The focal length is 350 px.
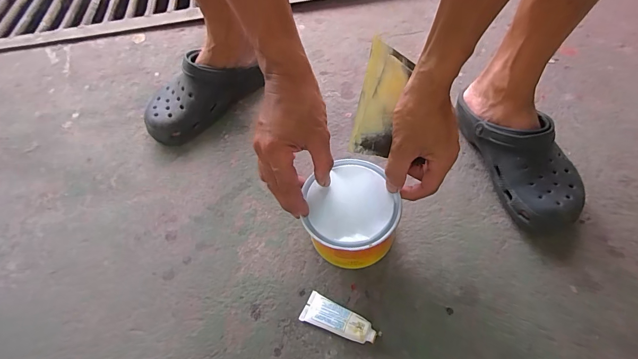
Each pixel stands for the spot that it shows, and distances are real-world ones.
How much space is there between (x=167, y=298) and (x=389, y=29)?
66.7cm

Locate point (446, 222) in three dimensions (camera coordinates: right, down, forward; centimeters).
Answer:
(18.7, 6.4, 49.2)

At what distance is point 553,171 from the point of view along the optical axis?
470 millimetres

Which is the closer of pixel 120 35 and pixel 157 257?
pixel 157 257

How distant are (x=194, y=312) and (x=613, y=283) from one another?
1.798 feet

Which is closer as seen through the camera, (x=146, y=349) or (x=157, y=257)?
(x=146, y=349)

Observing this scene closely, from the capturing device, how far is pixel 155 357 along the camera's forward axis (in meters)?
0.433

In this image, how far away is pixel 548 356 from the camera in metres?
0.389

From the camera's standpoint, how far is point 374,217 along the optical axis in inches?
16.13

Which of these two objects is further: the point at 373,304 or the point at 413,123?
the point at 373,304

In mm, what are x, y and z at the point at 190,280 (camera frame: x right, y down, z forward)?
(-177, 140, 485)

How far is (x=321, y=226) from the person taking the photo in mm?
413

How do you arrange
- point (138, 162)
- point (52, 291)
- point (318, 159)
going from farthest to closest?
1. point (138, 162)
2. point (52, 291)
3. point (318, 159)

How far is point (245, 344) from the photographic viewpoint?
0.433 m

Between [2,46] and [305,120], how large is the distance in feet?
2.821

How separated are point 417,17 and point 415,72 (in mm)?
508

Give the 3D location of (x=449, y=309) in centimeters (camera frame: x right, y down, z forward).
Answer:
(16.8, 16.6, 42.6)

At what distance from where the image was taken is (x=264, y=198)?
0.545 metres

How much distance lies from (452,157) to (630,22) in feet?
2.289

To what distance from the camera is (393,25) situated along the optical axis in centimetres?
76.4

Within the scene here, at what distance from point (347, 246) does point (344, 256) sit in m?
0.043

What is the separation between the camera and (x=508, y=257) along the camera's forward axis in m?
0.453

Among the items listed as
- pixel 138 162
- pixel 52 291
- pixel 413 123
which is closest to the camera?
pixel 413 123
